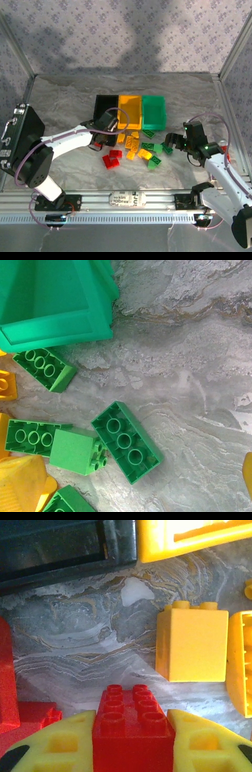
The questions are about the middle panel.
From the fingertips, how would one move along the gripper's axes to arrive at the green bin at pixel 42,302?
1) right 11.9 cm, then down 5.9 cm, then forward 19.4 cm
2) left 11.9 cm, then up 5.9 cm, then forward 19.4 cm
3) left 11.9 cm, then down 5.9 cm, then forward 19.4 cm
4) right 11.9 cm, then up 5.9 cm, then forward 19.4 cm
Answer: 2
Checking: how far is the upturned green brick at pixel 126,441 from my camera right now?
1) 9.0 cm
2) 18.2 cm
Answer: 2
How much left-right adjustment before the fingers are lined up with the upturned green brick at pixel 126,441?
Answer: Left 1.5 cm.
